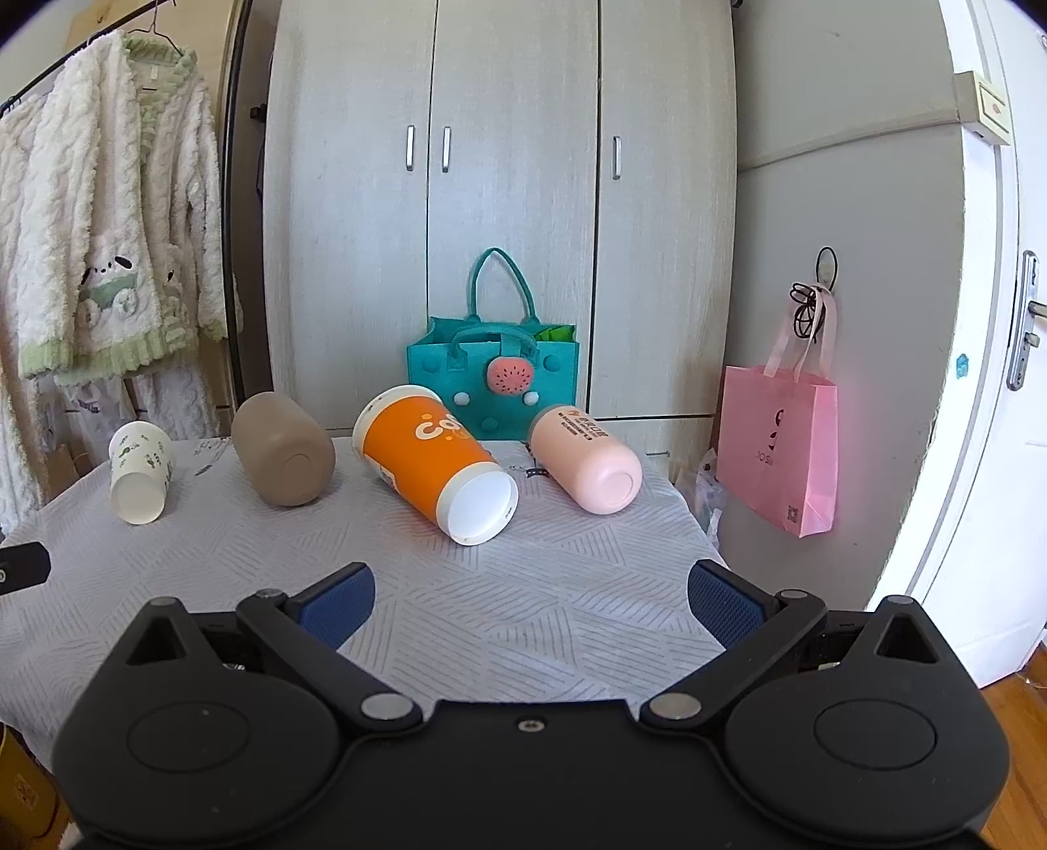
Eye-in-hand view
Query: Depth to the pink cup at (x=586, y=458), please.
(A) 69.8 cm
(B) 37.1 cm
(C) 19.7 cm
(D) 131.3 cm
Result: (B) 37.1 cm
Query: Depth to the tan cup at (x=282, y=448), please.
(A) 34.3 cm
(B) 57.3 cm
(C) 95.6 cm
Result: (A) 34.3 cm
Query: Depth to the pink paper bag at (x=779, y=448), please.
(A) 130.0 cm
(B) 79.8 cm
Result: (B) 79.8 cm
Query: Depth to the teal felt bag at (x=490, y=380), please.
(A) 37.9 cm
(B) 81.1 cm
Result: (B) 81.1 cm
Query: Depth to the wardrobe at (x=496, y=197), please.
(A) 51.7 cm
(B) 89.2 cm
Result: (B) 89.2 cm
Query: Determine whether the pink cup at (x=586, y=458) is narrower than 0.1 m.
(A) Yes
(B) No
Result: (A) Yes
